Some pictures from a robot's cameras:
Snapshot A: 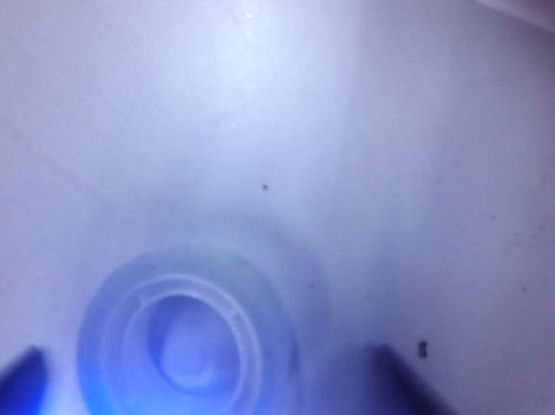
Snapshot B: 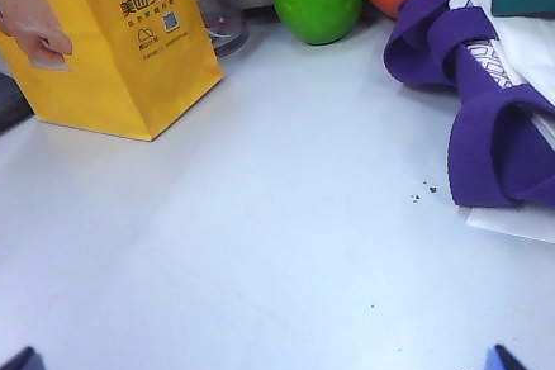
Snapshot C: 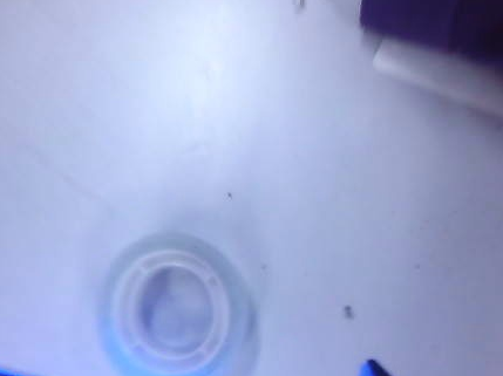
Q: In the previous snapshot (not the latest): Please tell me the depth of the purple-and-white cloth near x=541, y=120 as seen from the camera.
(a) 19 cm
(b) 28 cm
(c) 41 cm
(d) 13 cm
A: (b)
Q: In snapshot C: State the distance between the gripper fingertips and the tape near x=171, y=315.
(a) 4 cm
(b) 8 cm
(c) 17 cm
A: (b)
